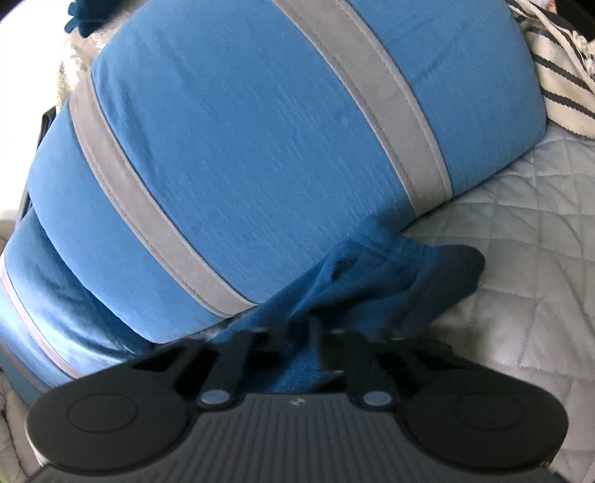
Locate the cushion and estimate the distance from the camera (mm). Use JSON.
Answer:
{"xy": [260, 149], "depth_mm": 185}

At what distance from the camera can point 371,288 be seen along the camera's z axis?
148 millimetres

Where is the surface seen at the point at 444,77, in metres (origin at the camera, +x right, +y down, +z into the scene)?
(0.110, -0.127, 0.152)

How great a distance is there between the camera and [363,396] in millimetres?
54

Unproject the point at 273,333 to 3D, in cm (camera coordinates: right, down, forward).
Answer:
(-0.8, 3.1, 9.9)

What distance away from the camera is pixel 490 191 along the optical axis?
19.8 centimetres

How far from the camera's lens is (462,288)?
0.443 feet

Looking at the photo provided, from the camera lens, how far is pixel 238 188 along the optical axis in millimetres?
199

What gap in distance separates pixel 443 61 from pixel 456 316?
184 millimetres

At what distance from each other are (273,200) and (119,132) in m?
0.144

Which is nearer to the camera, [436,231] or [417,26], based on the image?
[417,26]

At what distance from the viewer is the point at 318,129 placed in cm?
17.8

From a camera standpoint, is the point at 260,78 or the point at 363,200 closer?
the point at 260,78

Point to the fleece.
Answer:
(372, 268)

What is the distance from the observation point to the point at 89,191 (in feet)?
0.672

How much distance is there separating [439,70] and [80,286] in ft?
1.501

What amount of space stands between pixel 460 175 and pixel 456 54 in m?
0.101

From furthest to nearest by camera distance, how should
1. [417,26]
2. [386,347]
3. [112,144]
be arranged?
[112,144] > [417,26] > [386,347]

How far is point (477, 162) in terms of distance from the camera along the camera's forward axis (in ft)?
0.613
